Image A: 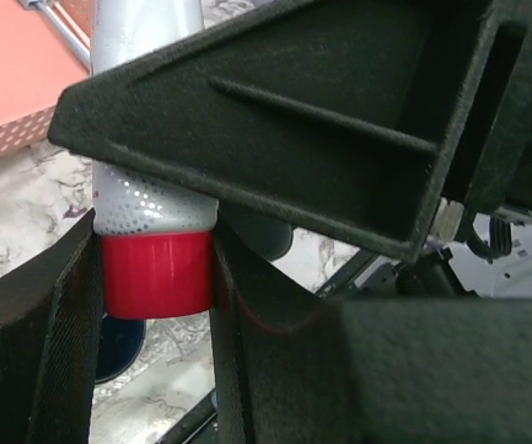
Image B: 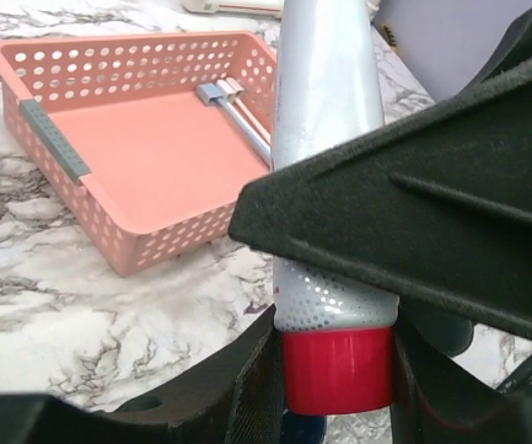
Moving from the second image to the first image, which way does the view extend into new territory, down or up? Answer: down
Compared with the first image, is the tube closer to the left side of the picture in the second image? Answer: no
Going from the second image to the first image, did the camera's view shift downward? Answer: yes
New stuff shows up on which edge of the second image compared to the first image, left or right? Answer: left
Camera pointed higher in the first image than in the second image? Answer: no
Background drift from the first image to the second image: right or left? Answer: right
